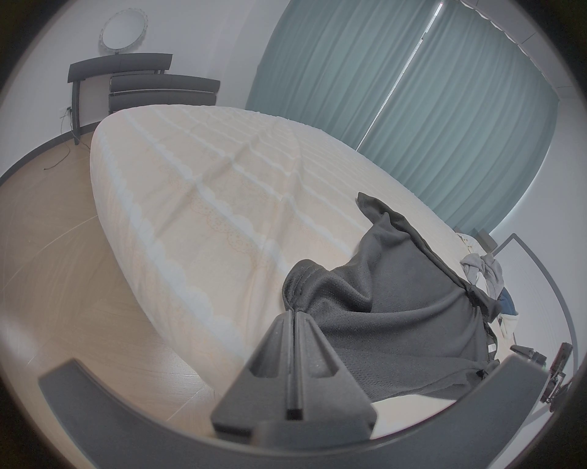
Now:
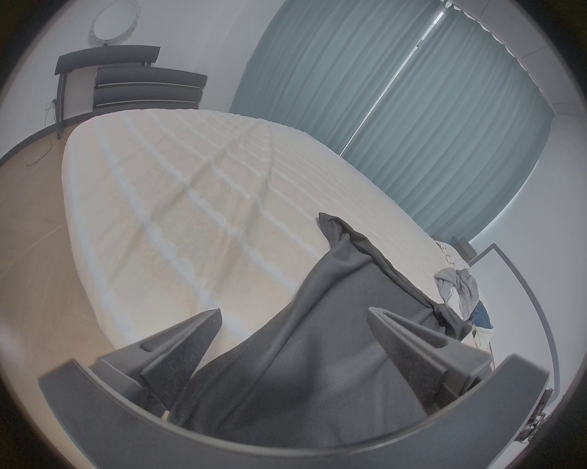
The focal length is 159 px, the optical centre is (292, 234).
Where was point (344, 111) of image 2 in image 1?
[357, 107]
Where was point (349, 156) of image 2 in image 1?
[366, 151]
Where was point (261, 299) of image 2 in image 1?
[320, 256]
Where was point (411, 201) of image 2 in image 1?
[430, 194]
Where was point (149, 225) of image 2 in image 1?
[200, 187]
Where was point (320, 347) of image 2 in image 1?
[381, 304]
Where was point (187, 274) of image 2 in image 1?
[245, 229]
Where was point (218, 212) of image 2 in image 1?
[265, 182]
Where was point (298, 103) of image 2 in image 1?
[311, 103]
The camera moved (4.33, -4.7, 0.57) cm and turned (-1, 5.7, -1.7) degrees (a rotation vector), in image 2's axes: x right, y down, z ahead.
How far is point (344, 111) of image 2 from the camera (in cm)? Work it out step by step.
Match in image 1: (357, 107)
Lens distortion: too large to triangulate
Depth by eye: about 124.9 cm
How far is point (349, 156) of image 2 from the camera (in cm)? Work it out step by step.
Match in image 1: (366, 151)
Lens distortion: too large to triangulate
Depth by eye: about 143.2 cm
